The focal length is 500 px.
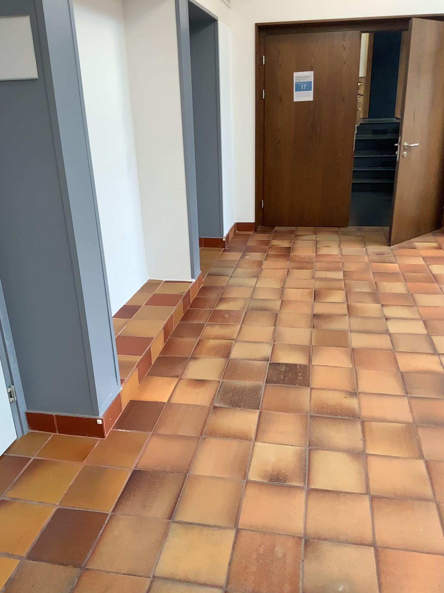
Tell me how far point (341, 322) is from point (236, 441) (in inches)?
58.3

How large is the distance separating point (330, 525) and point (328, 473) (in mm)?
280

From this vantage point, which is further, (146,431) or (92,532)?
(146,431)

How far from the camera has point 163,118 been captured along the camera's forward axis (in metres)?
3.65

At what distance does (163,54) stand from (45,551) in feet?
10.2

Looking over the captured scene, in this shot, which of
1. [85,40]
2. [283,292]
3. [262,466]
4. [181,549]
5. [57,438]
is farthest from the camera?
[283,292]

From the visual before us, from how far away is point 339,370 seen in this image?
292 centimetres

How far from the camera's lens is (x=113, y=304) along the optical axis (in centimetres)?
357

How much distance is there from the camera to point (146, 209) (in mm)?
3876

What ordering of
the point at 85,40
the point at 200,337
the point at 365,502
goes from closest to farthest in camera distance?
the point at 365,502 < the point at 85,40 < the point at 200,337

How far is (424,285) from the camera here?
13.6ft

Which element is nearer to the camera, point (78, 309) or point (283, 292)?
point (78, 309)

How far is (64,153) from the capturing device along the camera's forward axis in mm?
1971

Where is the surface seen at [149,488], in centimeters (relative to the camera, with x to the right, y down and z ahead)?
(-30, 79, 208)

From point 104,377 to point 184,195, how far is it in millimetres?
1924

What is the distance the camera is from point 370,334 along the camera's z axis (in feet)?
10.9

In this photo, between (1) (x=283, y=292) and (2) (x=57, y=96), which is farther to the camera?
(1) (x=283, y=292)

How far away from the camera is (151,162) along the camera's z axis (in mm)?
3760

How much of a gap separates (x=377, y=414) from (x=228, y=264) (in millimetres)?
2572

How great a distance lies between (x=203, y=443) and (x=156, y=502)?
0.40 m

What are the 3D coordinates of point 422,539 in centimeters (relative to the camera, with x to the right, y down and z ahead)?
(72, 87, 180)

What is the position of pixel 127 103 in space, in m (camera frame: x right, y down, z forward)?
(-0.67, -1.37, 3.55)

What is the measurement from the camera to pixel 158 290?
396cm
